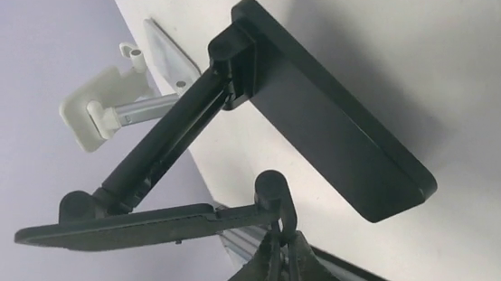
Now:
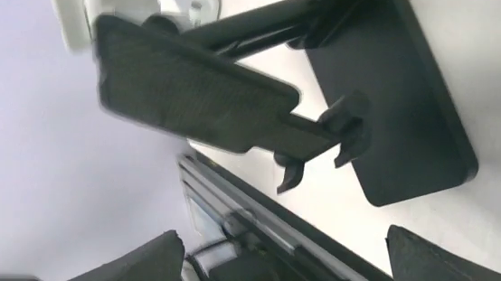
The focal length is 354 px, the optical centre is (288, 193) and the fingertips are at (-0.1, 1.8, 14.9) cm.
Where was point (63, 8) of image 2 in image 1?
[72, 120]
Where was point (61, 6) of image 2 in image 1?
[69, 120]
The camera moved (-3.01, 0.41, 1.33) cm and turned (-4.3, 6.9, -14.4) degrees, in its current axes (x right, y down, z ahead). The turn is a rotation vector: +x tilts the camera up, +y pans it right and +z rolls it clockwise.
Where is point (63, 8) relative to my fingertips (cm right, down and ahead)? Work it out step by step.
Match in image 1: (72, 120)
Lens distortion: small
Corrected for the turn = (72, 120) rotated by (4.3, -6.9, 14.4) degrees = (35, 21)
Shift in x = 35 − 63 = -28 px
Pixels from centre = 35 − 288 = -253 px
Depth = (focal length × move right − pixels from centre × move ahead) / shift = (354 × (-3.01) − (-253) × 1.33) / (-28) = (-1065.54 − (-336.49)) / (-28) = -729.05 / (-28) = 26.0 cm
Right of the camera ≈ -16.8 cm
Down from the camera ≈ -13.8 cm
From the fingertips = (right, down, depth) − fingertips = (-16.8, -13.8, 26.0) − (-0.1, 1.8, 14.9) = (-16.7, -15.6, 11.1) cm
Between the fingers? no
